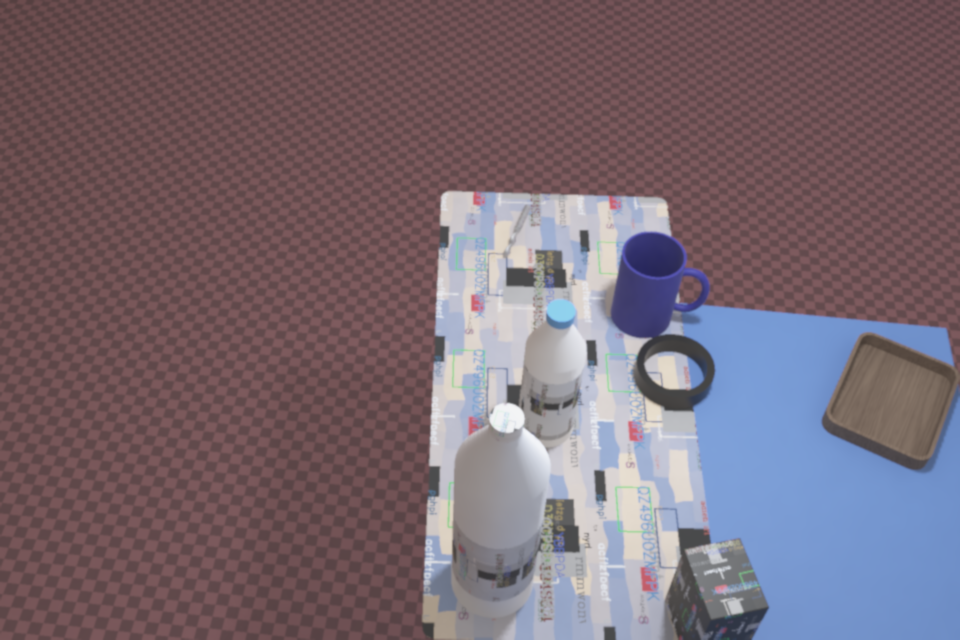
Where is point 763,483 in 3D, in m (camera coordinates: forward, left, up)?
(1.294, -0.326, -0.188)

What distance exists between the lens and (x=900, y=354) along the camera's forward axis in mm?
1406

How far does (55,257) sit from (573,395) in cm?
187.1

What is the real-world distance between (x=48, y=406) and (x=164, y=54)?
121.3cm

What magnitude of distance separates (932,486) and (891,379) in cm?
15.0

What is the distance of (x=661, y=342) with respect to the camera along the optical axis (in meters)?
1.389

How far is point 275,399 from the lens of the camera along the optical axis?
2.484 m

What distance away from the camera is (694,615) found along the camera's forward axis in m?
1.106

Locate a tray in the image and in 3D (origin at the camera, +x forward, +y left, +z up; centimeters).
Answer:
(891,400), at (136.9, -50.0, -9.8)

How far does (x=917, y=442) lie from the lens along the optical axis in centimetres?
133.2

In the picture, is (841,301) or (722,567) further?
(841,301)

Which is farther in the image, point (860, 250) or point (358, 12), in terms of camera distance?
point (358, 12)

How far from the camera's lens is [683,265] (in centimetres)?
134.6

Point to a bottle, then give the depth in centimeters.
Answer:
(498,514), 100.9 centimeters

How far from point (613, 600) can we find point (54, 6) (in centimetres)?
283.4

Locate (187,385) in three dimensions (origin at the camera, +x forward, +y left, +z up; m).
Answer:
(2.500, 0.649, -0.145)

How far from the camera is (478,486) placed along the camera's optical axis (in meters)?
0.998

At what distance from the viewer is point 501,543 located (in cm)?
105.2

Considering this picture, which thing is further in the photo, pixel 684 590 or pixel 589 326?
pixel 589 326
